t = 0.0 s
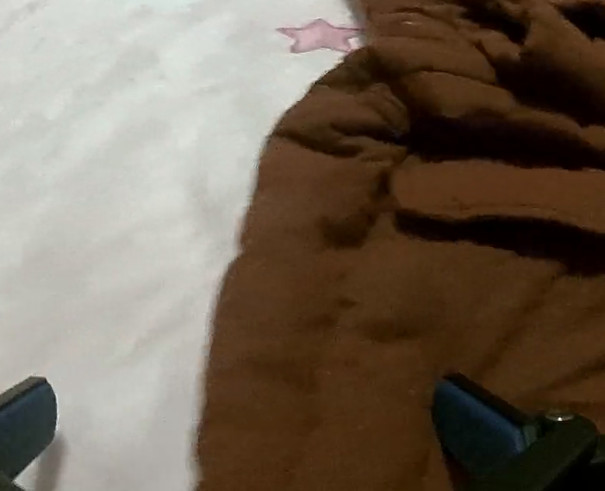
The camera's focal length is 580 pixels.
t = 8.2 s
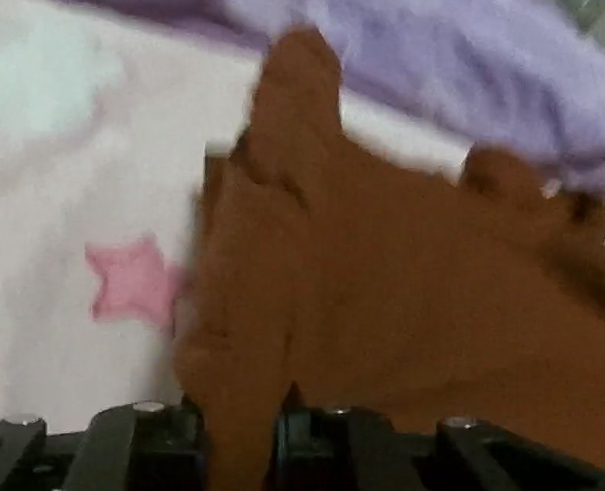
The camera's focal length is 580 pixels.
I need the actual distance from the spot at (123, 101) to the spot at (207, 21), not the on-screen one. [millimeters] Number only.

156

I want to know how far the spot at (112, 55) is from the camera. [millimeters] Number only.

389

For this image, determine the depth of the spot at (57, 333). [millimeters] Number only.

225

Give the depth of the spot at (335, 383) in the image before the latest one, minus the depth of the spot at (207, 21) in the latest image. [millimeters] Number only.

-326

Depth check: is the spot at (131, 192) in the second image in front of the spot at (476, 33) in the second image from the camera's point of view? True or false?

True

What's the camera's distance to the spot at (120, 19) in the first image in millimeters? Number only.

373

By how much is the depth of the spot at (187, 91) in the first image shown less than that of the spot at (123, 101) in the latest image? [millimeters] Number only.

61

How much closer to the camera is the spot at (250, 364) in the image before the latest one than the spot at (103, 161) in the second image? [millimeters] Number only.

166

